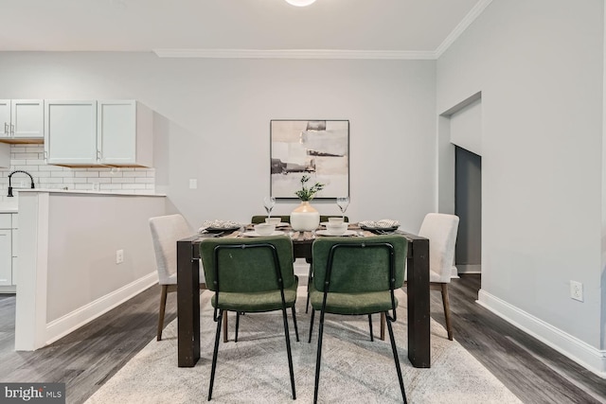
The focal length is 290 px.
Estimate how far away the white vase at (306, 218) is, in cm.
197.2
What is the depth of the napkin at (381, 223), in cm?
204.9
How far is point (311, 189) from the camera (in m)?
2.117
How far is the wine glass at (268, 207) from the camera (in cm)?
218.6
